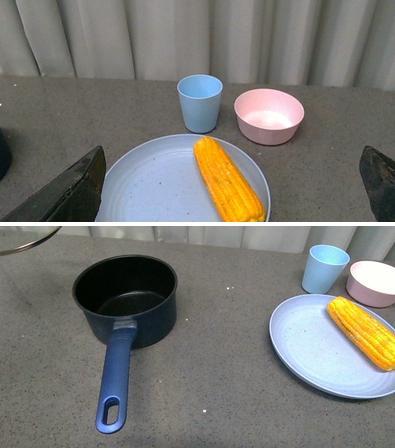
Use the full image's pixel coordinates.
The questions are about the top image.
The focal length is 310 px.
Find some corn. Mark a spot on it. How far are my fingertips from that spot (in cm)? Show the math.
Where the fingertips would meet: pixel (226, 153), depth ~ 10.0 cm
Corn: pixel (228, 185), depth ~ 38.4 cm
Forward = object depth - fingertip depth = 38.4 - 10.0 = 28.4 cm
Right of the fingertips ~ 2.6 cm
Down from the fingertips ~ 10.4 cm
Total distance = sqrt(forward**2 + right**2 + down**2) = sqrt(28.4**2 + 2.6**2 + 10.4**2) = 30.4 cm
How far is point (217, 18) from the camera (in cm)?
65.3
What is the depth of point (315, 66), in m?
0.706
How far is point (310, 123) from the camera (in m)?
0.572
